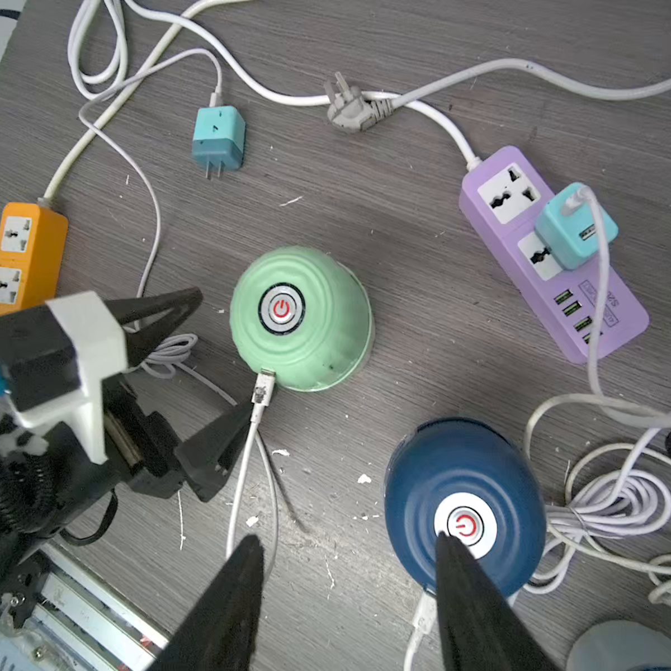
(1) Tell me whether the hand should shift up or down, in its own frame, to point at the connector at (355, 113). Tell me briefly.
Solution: You'd move up.
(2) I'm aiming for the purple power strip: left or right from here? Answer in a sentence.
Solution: The side of the gripper that the purple power strip is on is the right.
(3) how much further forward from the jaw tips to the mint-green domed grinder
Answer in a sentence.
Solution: Projected onto the approach axis, the distance from the fingertips to the mint-green domed grinder comes to 13.2 centimetres.
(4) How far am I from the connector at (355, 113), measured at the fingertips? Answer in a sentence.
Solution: Measured at the fingertips, my distance to the connector at (355, 113) is 32.4 centimetres.
